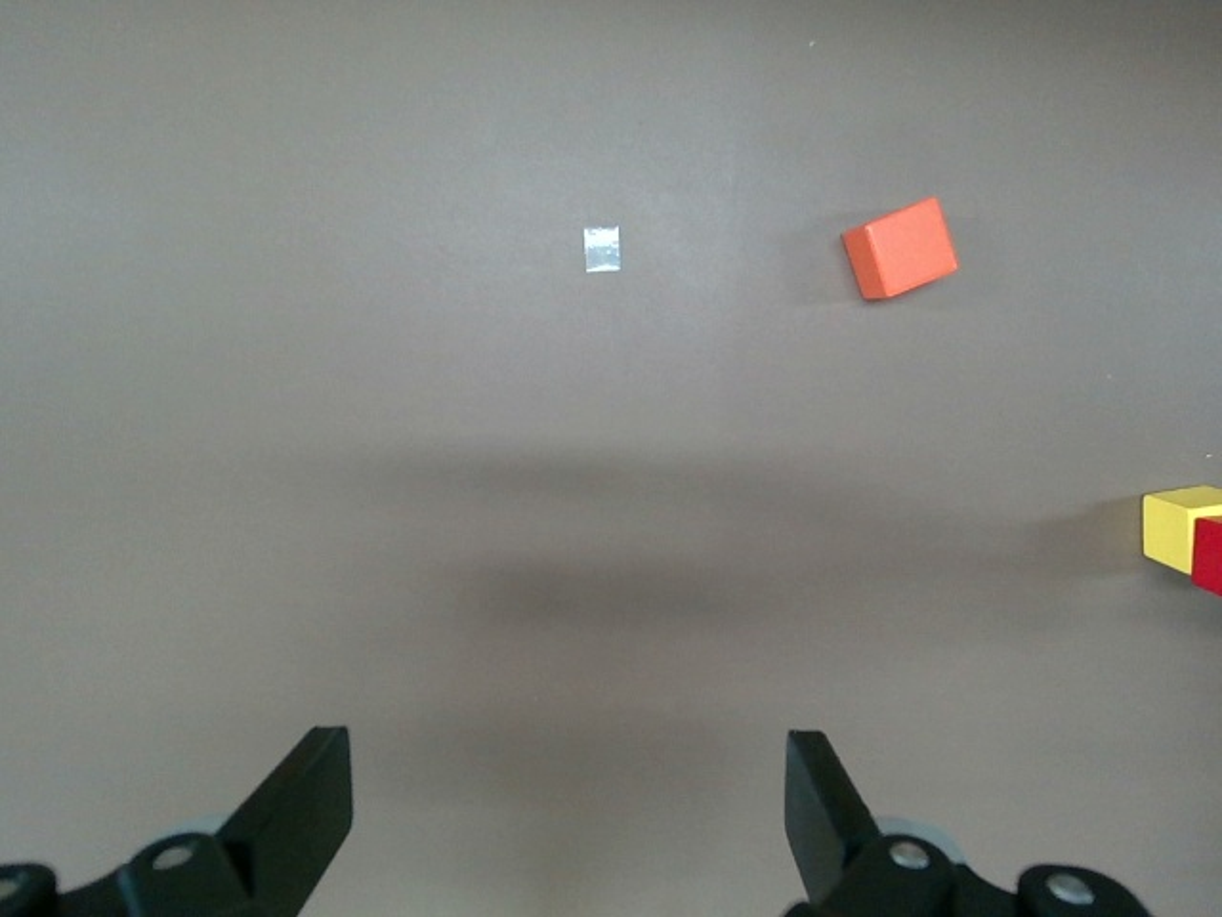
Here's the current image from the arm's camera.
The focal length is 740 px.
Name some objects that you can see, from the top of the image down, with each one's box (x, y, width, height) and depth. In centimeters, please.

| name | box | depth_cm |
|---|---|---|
| orange block | [842, 197, 117, 103] | 47.2 |
| silver square sticker | [584, 225, 37, 48] | 51.6 |
| yellow block | [1142, 485, 80, 88] | 52.9 |

